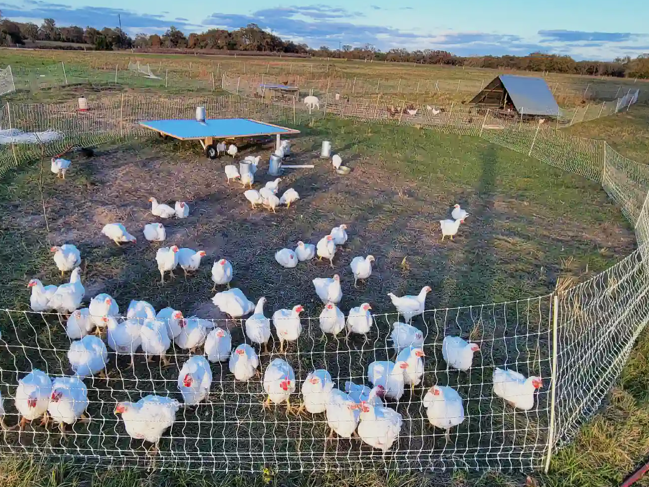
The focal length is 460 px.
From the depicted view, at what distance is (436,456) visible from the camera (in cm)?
417

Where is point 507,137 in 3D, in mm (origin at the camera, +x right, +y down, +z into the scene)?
(6774, -3926, 17417)

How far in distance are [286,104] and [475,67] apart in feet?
166

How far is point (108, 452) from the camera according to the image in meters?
3.87

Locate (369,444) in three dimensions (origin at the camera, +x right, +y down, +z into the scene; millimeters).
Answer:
(393, 1801, 4128)

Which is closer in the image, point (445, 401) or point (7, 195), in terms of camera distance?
point (445, 401)

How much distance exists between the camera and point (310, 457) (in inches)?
158

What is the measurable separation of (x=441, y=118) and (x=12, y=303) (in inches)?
701

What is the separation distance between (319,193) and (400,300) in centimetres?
514

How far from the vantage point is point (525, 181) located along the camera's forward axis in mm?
12453

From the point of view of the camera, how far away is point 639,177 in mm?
12629

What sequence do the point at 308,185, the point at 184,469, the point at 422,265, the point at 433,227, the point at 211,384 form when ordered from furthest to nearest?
the point at 308,185
the point at 433,227
the point at 422,265
the point at 211,384
the point at 184,469

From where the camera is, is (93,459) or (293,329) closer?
(93,459)

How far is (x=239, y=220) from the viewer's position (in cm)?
860

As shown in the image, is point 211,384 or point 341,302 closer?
point 211,384

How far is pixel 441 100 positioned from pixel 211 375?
80.0 feet

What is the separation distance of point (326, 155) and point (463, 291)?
23.1 feet

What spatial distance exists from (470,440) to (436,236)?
4735mm

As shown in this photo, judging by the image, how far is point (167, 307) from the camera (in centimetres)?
570

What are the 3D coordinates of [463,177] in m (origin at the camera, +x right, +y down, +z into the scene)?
(3.65, -1.75, 12.37)

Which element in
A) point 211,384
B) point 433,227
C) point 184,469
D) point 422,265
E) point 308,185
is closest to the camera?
point 184,469

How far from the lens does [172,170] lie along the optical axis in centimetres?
1086

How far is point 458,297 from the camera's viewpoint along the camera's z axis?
21.8 feet
